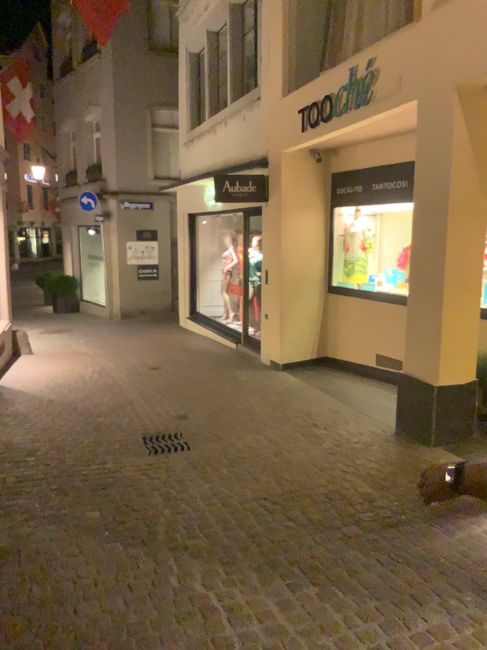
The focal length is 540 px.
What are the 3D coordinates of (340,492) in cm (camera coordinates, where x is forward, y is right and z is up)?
(354, 63, -113)

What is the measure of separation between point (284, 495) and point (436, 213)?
2344 millimetres

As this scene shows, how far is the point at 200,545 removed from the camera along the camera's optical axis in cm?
293

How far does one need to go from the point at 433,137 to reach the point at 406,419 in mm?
2238

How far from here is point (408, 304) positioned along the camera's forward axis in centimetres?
450

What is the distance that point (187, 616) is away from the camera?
2.36 metres

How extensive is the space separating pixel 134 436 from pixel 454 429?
8.70 feet

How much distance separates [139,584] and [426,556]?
1439 millimetres

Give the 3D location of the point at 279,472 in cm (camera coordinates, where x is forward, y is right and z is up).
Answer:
(391, 26, -111)

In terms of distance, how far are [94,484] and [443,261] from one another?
9.77 feet

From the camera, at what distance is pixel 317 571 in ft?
8.84

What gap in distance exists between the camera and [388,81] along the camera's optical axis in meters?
4.52

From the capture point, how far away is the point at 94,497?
3.52m

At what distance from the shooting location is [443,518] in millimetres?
3156

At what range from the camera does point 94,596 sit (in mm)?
2479

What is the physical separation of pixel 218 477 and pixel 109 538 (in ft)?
3.37

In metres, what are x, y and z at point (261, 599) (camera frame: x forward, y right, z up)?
(2.49, 0.09, -1.28)

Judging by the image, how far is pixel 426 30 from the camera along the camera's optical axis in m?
4.12
